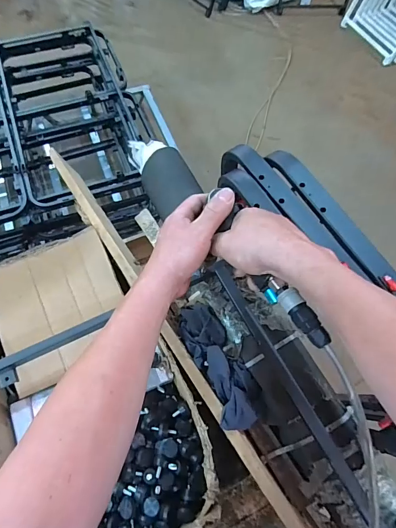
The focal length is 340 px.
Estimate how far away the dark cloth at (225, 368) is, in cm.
60.4
